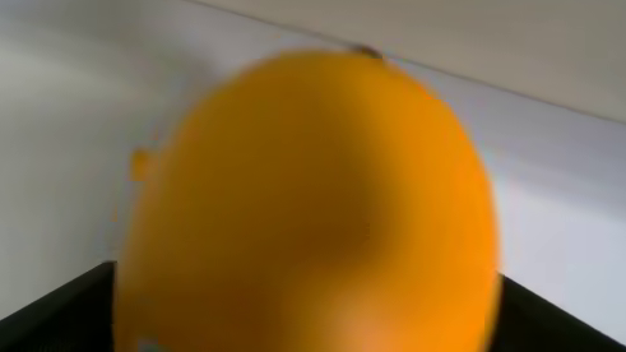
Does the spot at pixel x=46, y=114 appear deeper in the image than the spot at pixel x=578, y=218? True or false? false
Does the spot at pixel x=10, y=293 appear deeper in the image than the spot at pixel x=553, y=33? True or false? false
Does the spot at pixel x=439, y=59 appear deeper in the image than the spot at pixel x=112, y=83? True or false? true
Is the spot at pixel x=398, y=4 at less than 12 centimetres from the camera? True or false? false
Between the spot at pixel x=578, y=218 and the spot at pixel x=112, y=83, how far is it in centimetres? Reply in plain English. The distance from the spot at pixel x=112, y=83 to the spot at pixel x=578, y=218 is 23.0 centimetres.
